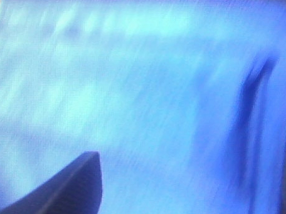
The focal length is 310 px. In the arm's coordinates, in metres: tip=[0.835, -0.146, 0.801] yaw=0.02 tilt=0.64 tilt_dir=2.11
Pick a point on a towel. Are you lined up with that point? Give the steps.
Towel: pixel (145, 108)
Spot straight below the gripper: (218, 165)
Offset right in the image ≈ -0.043 m
Offset up in the image ≈ 0.032 m
Image right, in the arm's axes = (cos(yaw), sin(yaw)) = (cos(0.02), sin(0.02)) = (1.000, 0.020)
Image up, in the arm's axes = (-sin(yaw), cos(yaw)) = (-0.020, 1.000)
Move = offset right × image right + offset up × image up = -0.043 × (1.000, 0.020) + 0.032 × (-0.020, 1.000) = (-0.044, 0.031) m
New position = tip + move = (0.835, -0.146) + (-0.044, 0.031) = (0.791, -0.115) m
Length of the move = √((-0.044)² + 0.031²) = 0.054 m
Lined up (within 0.02 m)? 0.054 ≥ 0.02, so no
